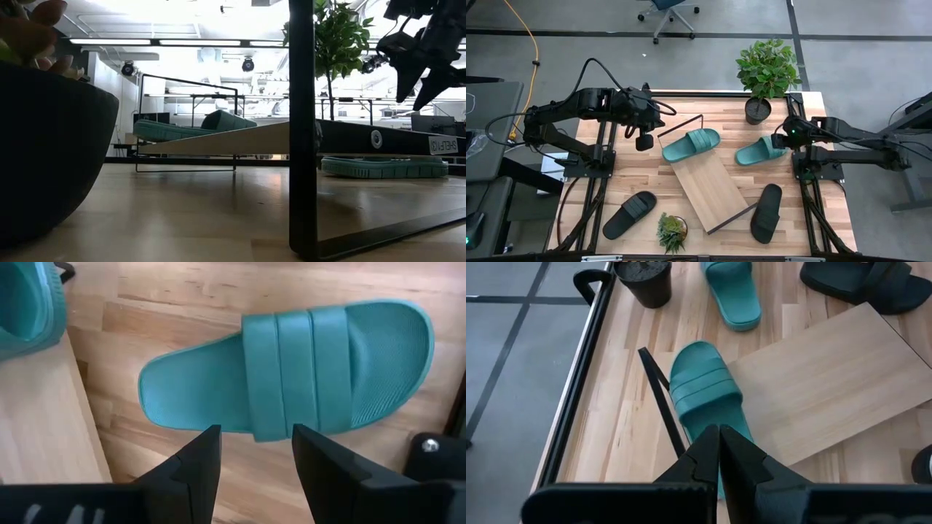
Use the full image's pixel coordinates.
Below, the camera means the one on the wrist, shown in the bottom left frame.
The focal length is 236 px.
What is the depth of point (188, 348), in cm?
23.5
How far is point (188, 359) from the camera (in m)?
0.239
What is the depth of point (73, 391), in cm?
26.9
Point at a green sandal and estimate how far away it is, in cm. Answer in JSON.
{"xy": [292, 371], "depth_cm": 16.9}
